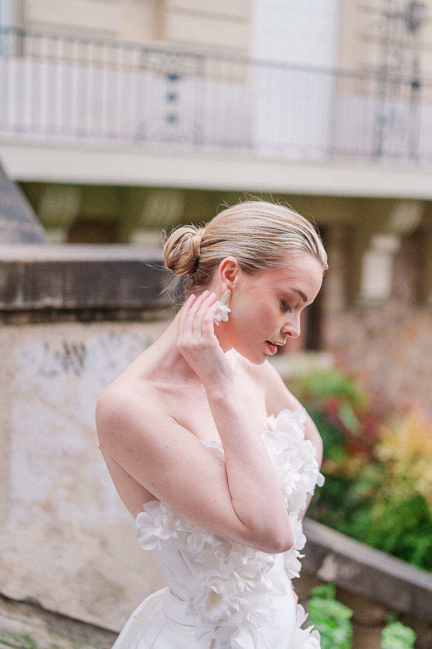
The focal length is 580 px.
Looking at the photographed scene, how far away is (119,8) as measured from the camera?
671 centimetres

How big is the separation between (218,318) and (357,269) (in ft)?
24.1

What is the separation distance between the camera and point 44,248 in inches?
99.0

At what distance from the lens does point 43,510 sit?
2.24m

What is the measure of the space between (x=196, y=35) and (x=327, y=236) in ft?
10.6

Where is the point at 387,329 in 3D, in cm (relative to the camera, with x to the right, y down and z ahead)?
(266, 7, 892)

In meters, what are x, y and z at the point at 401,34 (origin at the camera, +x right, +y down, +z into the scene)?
(2.61, -4.09, 8.13)

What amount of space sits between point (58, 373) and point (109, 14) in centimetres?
586

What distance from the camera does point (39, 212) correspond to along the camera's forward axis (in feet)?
21.2

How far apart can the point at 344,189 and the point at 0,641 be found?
6394 millimetres

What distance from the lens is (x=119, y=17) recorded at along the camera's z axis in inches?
265

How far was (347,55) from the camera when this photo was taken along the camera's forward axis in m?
8.04

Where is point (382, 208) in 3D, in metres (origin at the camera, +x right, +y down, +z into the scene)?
(2.25, -1.58, 7.82)

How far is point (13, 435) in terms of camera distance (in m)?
2.18

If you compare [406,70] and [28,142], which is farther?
[406,70]

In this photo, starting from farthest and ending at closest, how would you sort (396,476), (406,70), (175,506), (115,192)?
(406,70)
(115,192)
(396,476)
(175,506)

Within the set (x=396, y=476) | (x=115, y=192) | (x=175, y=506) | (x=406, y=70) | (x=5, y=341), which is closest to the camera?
(x=175, y=506)

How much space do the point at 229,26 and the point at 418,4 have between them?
8.95 feet

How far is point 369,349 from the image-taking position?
880 cm

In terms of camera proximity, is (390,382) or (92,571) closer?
(92,571)

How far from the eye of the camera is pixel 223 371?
1252 mm

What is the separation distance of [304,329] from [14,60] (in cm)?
514

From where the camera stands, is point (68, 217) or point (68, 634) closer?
point (68, 634)
